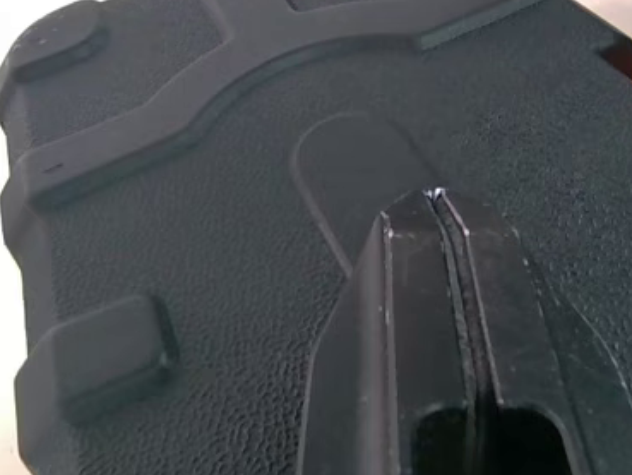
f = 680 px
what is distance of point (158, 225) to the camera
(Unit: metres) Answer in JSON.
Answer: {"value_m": 0.125}
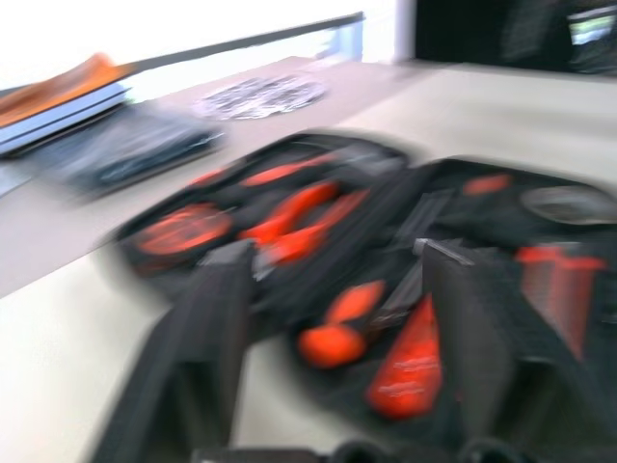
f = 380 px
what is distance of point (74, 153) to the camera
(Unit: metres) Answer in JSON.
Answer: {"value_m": 0.398}
